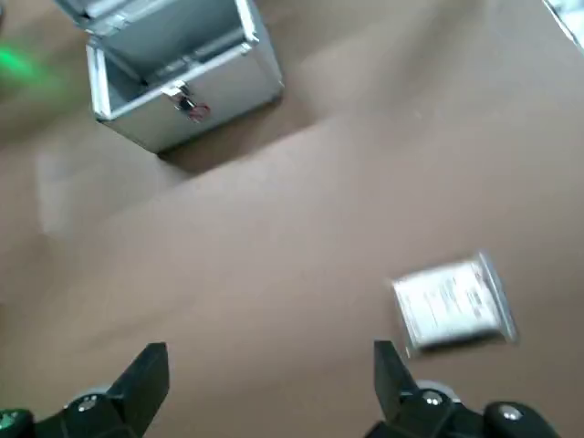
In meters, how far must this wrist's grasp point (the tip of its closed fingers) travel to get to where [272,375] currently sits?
0.325

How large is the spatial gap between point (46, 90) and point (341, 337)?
764 mm

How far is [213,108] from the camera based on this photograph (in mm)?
515

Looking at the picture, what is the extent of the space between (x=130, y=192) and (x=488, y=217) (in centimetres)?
53.6

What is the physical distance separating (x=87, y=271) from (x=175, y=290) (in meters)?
0.180

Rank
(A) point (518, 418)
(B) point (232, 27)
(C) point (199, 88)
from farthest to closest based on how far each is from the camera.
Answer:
1. (B) point (232, 27)
2. (C) point (199, 88)
3. (A) point (518, 418)

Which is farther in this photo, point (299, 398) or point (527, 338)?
point (299, 398)

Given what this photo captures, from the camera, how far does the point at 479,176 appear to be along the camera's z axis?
1.393 feet

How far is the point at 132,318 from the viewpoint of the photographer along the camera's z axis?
0.533 meters

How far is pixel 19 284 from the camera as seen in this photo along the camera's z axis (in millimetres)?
622

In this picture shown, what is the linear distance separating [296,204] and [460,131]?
0.231 metres

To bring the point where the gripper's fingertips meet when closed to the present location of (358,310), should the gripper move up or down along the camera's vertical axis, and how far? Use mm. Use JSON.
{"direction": "down", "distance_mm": 56}

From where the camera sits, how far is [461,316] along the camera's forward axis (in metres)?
0.374

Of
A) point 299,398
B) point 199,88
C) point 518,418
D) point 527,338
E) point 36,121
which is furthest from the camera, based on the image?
point 36,121

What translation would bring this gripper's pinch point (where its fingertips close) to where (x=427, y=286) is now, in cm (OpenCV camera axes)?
(15.9, 1.9, 24.0)

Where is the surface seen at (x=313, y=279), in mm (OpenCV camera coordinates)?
(26, 77, 459)

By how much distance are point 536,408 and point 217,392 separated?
36.5 cm

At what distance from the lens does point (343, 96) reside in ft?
1.664

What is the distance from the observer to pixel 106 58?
0.542 meters

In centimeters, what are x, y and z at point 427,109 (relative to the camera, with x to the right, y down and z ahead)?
(17.7, -14.6, 46.3)

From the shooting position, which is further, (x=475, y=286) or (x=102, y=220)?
(x=102, y=220)

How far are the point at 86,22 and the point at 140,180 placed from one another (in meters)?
0.242

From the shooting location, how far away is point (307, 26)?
556 mm

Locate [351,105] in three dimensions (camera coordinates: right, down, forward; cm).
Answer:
(8.3, -16.3, 50.0)

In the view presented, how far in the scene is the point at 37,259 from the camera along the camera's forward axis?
0.623 m

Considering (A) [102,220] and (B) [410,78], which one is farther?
(A) [102,220]

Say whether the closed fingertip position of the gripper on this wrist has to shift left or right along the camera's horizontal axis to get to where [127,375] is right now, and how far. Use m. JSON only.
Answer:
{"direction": "left", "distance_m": 0.045}
